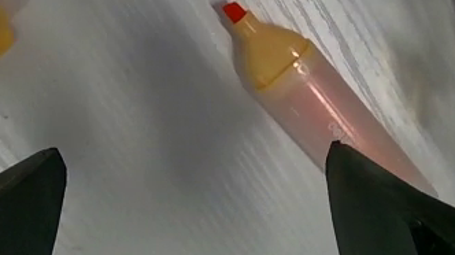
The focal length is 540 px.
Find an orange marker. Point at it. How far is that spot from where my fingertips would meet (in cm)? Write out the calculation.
Where the fingertips would meet: at (194, 156), depth ≈ 14.9 cm
Orange marker: at (298, 85), depth ≈ 16.4 cm
Ahead = object depth - fingertip depth = 16.4 - 14.9 = 1.5 cm
Right of the fingertips ≈ 3.1 cm
Down from the fingertips ≈ -1.9 cm
Total distance = √(ahead² + right² + down²) = √(1.5² + 3.1² + (-1.9)²) = 3.9 cm
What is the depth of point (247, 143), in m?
0.181
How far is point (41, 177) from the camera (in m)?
0.127
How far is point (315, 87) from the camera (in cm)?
16.6
